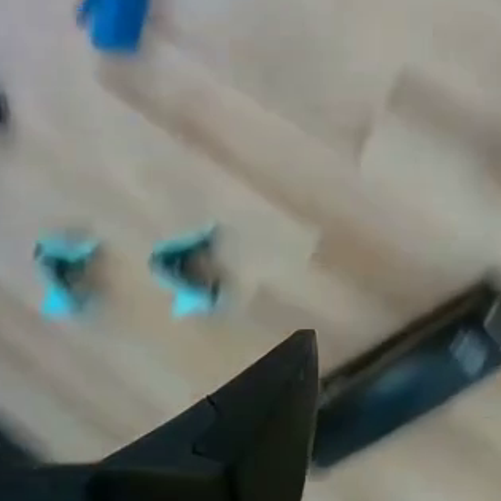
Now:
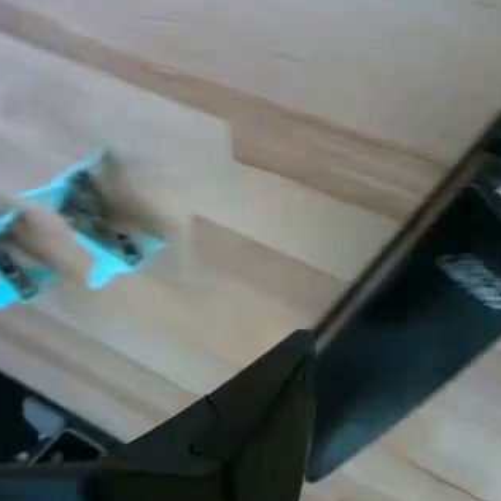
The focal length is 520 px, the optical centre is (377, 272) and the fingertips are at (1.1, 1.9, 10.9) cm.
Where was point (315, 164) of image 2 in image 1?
[365, 272]
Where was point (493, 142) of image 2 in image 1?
[484, 283]
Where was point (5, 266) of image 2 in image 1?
[69, 286]
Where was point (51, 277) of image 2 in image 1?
[96, 304]
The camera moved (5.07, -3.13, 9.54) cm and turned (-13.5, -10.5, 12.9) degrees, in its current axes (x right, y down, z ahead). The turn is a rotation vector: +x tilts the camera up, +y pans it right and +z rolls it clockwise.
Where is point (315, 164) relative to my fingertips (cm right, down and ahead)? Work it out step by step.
Match in image 1: (365, 272)
Lens distortion: small
With the camera's turn undone = (365, 272) rotated by (13.5, 10.5, -12.9) degrees = (448, 139)
Disparity in x = 448 − 315 = 133 px
Pixels from centre = 448 − 377 = 71 px
Depth = (focal length × move right − pixels from centre × move ahead) ÷ disparity = (520 × 5.07 − 71 × 9.54) ÷ 133 = (2636.4 − 677.34) ÷ 133 = 1959.06 ÷ 133 = 14.7 cm
Right of the camera = (x − centre x) × depth ÷ focal length = (315 − 377) × 14.7 ÷ 520 = -1.8 cm
Down from the camera = (y − centre y) × depth ÷ focal length = (164 − 272) × 14.7 ÷ 520 = -3.1 cm
From the fingertips = (right, down, depth) − fingertips = (-1.8, -3.1, 14.7) − (1.1, 1.9, 10.9) = (-2.9, -5.0, 3.8) cm
Between the fingers? no
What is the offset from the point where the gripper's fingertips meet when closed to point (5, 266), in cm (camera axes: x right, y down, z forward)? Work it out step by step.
Match in image 1: (69, 286)
Lens distortion: small
With the camera's turn undone = (69, 286) rotated by (13.5, 10.5, -12.9) degrees = (181, 220)
Disparity in x = 181 − 5 = 176 px
Pixels from centre = 181 − 377 = -196 px
Depth = (focal length × move right − pixels from centre × move ahead) ÷ disparity = (520 × 5.07 − (-196) × 9.54) ÷ 176 = (2636.4 − (-1869.84)) ÷ 176 = 4506.24 ÷ 176 = 25.6 cm
Right of the camera ≈ -18.6 cm
Down from the camera ≈ -0.3 cm
From the fingertips = (right, down, depth) − fingertips = (-18.6, -0.3, 25.6) − (1.1, 1.9, 10.9) = (-19.7, -2.2, 14.7) cm
Between the fingers? no
